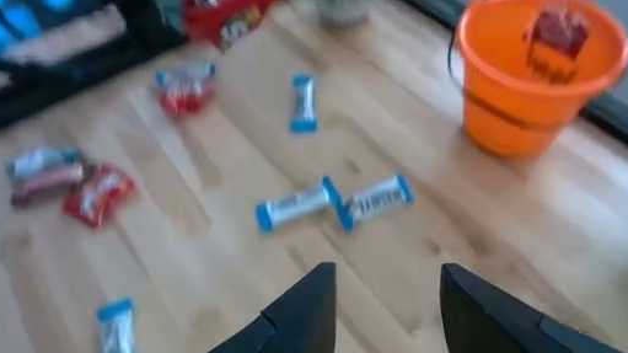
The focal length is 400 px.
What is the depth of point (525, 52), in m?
0.486
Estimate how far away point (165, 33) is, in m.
0.609
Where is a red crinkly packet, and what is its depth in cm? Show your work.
Position in the image: (90, 203)
Edge pixels: (76, 218), (122, 172)
Span in pixels = sqrt((122 - 76)^2 + (218 - 172)^2) = 65 px
True span: about 7.2 cm
Distance from the camera = focal length * true span / span in pixels = 400 * 7.2 / 65 = 44.3 cm
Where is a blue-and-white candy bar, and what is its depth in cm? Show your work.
Position in the image: (385, 196)
Edge pixels: (340, 218), (408, 187)
Span in pixels = sqrt((408 - 340)^2 + (218 - 187)^2) = 75 px
True span: about 8.6 cm
Distance from the camera = focal length * true span / span in pixels = 400 * 8.6 / 75 = 45.9 cm
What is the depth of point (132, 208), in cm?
47.5
